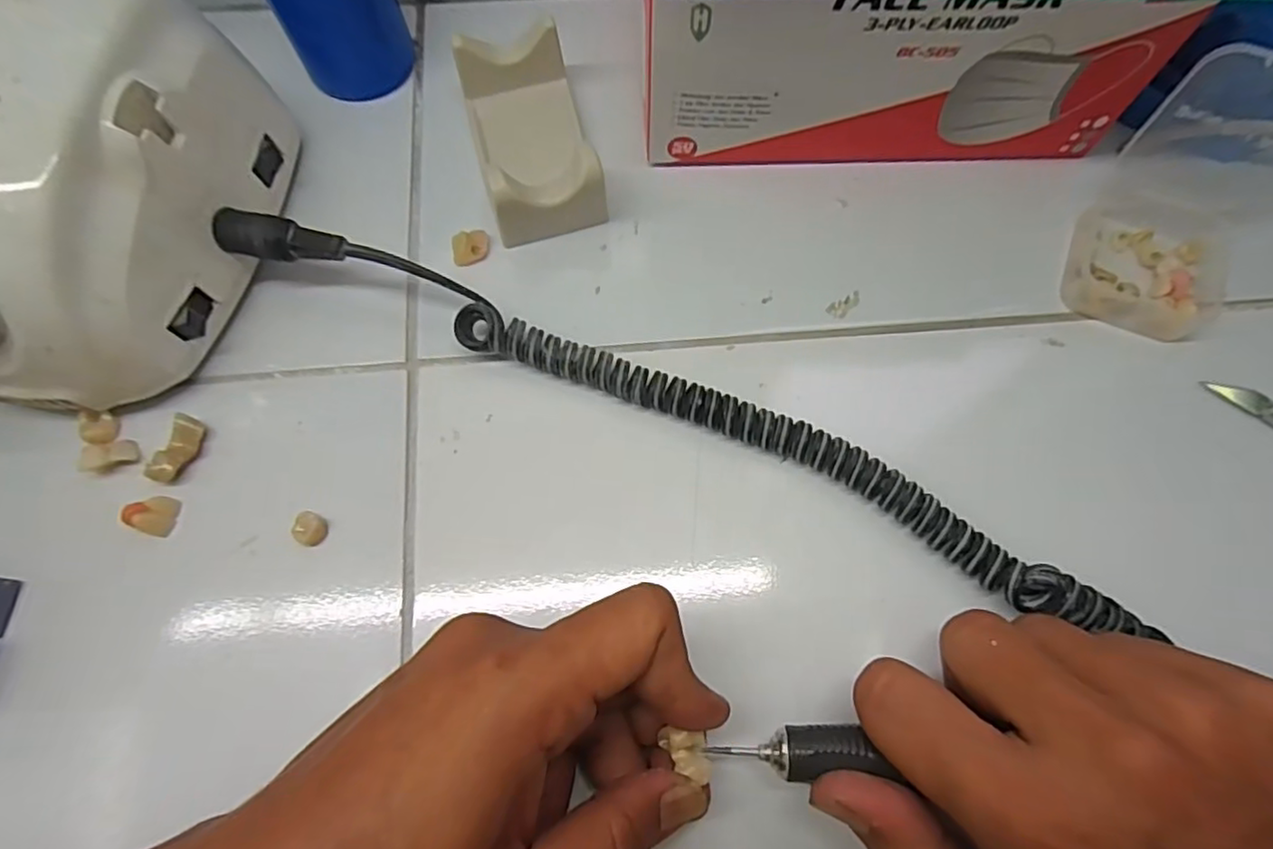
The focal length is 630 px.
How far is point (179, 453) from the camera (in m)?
0.231
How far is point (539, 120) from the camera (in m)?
0.247
